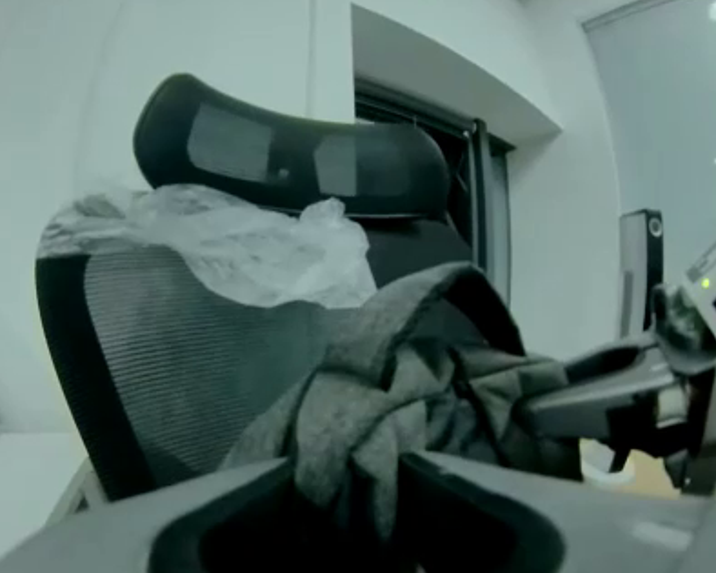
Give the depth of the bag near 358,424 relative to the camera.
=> Around 98 mm.
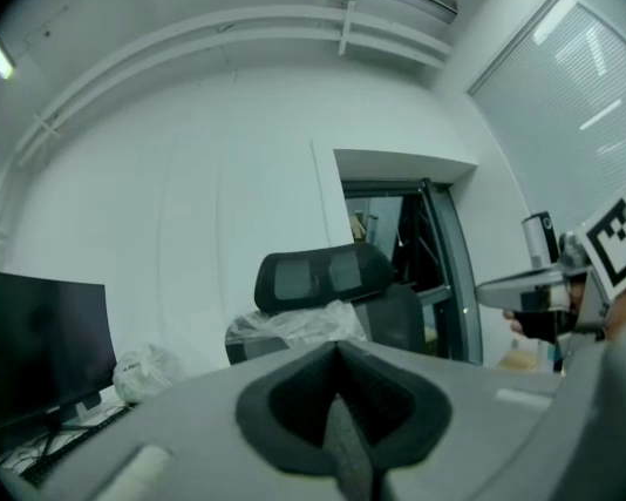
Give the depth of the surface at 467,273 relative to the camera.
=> Around 1284 mm.
